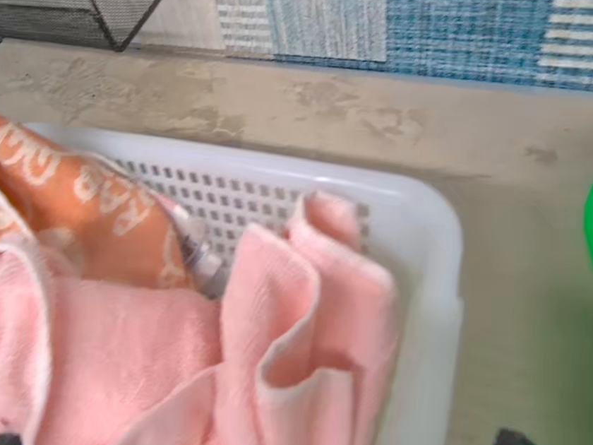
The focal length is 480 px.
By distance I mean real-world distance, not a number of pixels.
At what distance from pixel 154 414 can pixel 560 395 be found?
0.23 metres

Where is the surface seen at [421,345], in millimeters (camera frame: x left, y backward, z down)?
(-53, -216, 49)

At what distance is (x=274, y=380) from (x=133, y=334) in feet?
0.23

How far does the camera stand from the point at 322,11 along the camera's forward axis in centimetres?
49.4

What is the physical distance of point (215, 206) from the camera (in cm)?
30.6

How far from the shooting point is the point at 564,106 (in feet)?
1.37

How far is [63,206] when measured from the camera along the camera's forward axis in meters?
0.27

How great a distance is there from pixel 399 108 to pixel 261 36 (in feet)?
0.64

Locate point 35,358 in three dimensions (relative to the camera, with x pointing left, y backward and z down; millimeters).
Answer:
(114, -202, 55)

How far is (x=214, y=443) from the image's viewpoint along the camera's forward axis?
0.723ft

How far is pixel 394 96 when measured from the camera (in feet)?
1.50

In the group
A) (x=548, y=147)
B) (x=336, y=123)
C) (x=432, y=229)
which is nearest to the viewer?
(x=432, y=229)

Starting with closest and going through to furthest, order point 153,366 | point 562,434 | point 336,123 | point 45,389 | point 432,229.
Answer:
point 45,389, point 153,366, point 432,229, point 562,434, point 336,123

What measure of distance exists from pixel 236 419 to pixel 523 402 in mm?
175

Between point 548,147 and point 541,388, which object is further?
point 548,147

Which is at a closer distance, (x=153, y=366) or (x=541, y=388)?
(x=153, y=366)

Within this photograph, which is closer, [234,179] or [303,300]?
[303,300]

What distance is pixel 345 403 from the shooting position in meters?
0.22

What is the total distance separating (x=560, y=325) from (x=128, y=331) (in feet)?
0.85

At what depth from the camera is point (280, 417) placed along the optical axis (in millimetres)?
203

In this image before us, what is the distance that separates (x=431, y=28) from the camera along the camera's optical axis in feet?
1.52

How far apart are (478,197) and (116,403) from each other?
0.29 meters

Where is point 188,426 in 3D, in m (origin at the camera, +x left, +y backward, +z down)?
(0.049, -0.214, 0.085)
